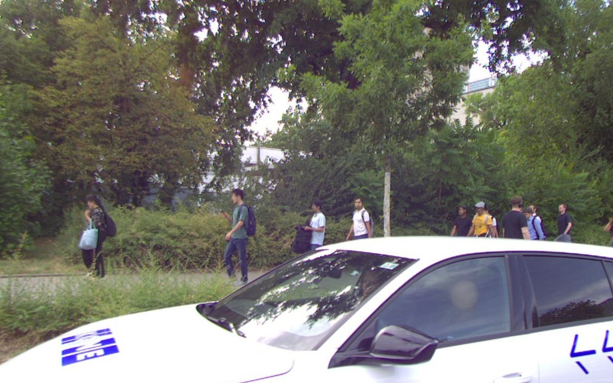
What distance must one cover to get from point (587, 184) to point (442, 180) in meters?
7.93

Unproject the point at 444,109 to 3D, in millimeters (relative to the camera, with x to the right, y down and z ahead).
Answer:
(1885, -1076, 7274)

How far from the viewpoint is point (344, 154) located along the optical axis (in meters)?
14.8

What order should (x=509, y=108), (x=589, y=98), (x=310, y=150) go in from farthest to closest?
(x=509, y=108) → (x=589, y=98) → (x=310, y=150)

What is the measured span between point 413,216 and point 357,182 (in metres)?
2.02

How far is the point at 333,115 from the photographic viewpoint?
7.37 m

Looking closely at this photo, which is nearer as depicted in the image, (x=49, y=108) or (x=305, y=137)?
(x=305, y=137)

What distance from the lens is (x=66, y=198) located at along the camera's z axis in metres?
22.2

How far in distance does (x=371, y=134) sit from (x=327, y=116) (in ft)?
2.22

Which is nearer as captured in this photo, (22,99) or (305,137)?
(305,137)

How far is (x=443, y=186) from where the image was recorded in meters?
16.7

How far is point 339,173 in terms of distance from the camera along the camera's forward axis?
13832mm

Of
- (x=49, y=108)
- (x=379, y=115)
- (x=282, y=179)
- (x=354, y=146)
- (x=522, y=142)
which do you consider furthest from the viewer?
(x=522, y=142)

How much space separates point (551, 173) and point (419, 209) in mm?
7177

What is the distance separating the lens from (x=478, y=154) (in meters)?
15.4

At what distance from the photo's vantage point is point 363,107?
644 cm

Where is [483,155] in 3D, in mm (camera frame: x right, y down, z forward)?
(5732, -1110, 17157)

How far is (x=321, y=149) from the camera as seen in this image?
14020 millimetres

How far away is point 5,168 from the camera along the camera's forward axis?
13022mm

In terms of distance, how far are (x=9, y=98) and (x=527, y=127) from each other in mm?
21282

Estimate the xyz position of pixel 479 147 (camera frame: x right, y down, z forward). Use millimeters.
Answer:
(4872, -1163, 14910)

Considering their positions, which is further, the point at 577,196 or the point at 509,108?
the point at 509,108

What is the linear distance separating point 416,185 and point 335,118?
8017mm
